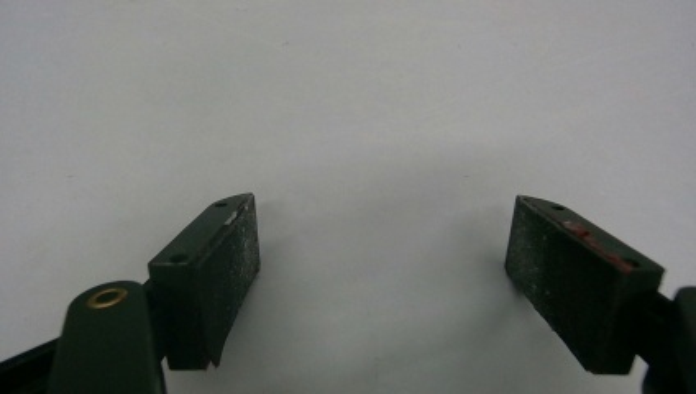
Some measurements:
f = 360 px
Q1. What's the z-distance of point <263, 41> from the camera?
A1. Approximately 17.1 cm.

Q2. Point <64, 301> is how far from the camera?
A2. About 13.0 cm.

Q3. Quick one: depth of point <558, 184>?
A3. 14.9 cm.

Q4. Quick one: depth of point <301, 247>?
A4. Looks like 13.9 cm.

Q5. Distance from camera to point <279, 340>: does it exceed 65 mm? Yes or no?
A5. Yes

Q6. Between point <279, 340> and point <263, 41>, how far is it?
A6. My estimate is 13.5 cm.

